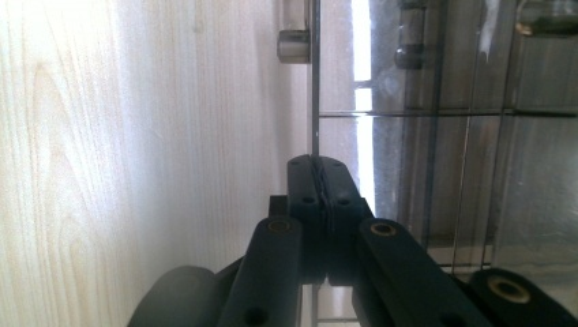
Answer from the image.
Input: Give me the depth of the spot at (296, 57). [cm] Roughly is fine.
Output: 9 centimetres.
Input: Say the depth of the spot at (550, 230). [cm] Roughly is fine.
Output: Roughly 16 centimetres from the viewpoint.
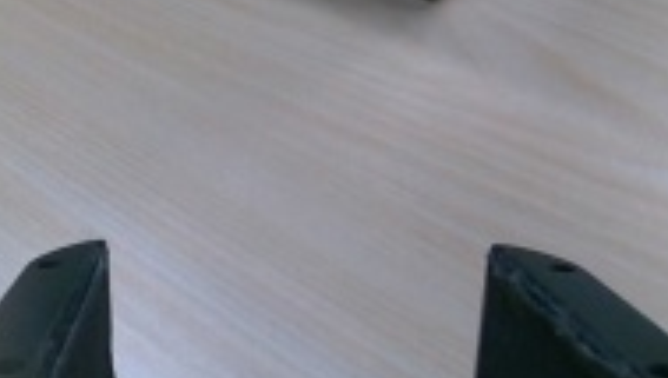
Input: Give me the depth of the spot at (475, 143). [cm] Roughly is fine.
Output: 19 centimetres.
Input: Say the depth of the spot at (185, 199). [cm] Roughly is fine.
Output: Roughly 18 centimetres from the viewpoint.
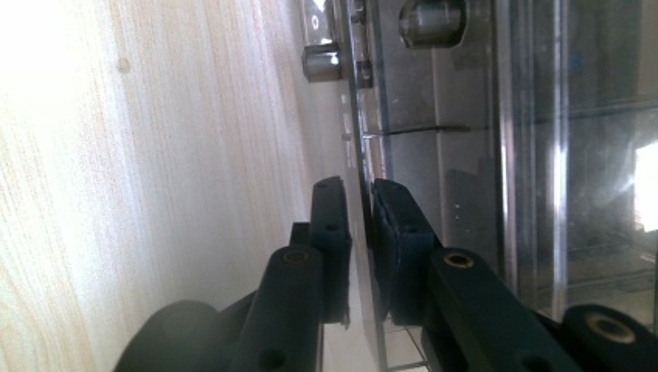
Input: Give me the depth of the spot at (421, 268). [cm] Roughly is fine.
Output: 8 centimetres.
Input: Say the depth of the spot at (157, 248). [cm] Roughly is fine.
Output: Roughly 16 centimetres from the viewpoint.
